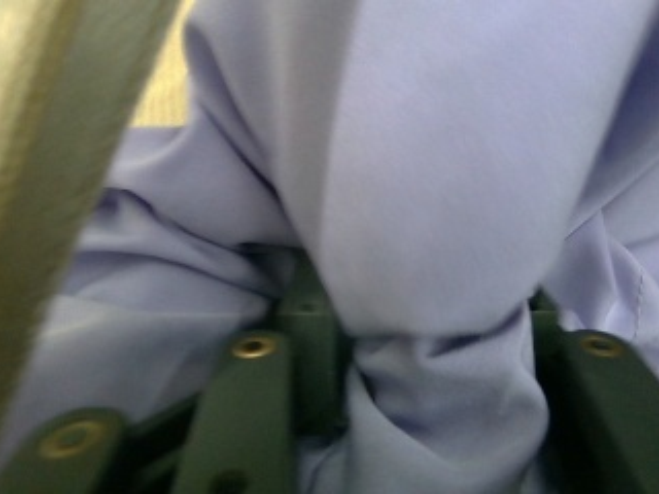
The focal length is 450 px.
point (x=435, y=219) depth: 66mm.
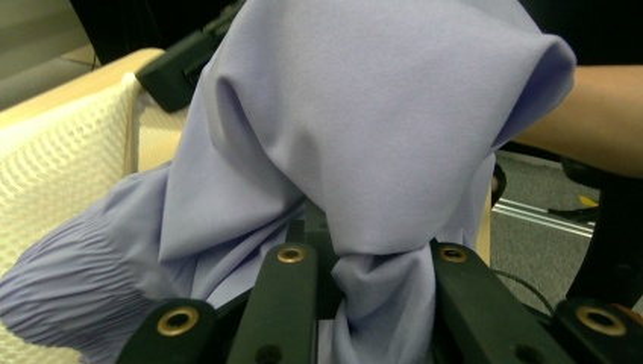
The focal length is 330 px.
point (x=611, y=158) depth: 285mm.
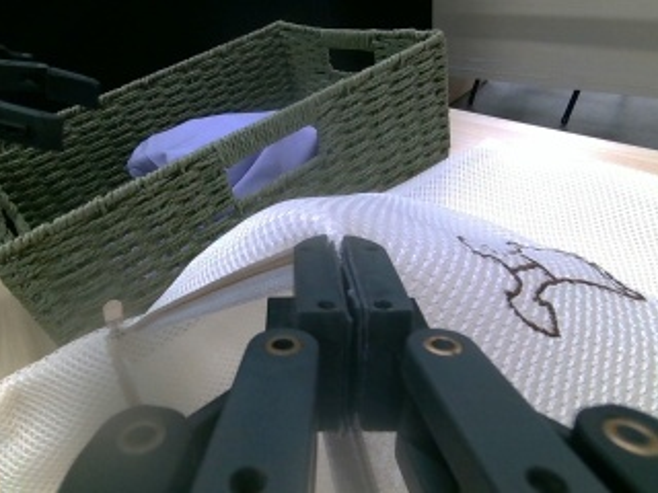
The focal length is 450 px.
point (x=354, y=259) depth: 102mm.
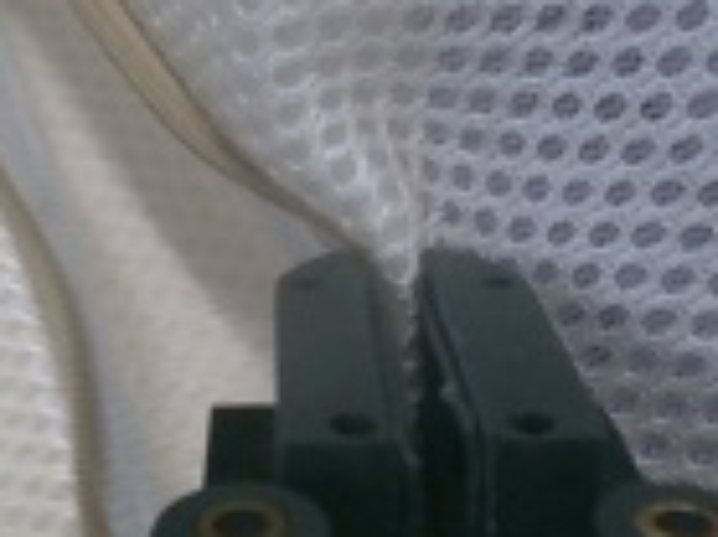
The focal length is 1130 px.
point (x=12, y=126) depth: 144mm.
